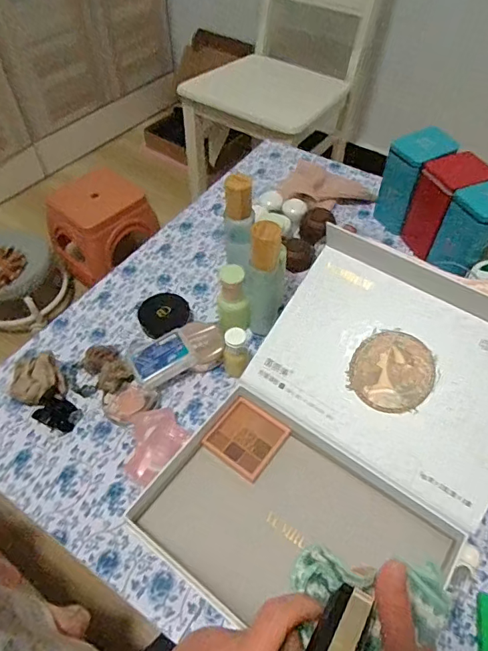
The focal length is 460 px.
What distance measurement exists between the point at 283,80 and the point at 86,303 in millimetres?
1173

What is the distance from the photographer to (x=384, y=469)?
482 mm

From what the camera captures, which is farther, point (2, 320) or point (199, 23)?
point (199, 23)

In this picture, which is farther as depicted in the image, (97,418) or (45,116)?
(45,116)

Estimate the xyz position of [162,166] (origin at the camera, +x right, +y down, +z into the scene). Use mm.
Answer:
(-378, -736, 2122)

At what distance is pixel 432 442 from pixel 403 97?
1.56m

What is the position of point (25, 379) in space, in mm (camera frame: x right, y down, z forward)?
(-269, 67, 566)

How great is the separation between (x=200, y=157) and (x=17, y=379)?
1179 millimetres

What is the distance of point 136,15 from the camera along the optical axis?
183.2 centimetres

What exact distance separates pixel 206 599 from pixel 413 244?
586 mm

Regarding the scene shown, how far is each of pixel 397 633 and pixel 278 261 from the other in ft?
1.36

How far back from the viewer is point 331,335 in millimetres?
536

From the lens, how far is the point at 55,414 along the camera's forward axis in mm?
555

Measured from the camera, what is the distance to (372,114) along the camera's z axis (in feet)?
5.61

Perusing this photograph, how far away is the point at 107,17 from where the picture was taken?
5.796 feet

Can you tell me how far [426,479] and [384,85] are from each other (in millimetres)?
1580

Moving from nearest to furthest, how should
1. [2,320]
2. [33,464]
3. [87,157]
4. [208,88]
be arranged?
1. [33,464]
2. [2,320]
3. [208,88]
4. [87,157]

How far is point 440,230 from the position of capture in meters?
0.69

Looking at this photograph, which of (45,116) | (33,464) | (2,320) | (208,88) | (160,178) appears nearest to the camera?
(33,464)

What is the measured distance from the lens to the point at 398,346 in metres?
0.51

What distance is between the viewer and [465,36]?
1.61 meters

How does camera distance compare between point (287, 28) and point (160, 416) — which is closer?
point (160, 416)

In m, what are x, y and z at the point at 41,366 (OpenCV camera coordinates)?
(-0.251, 0.051, 0.569)
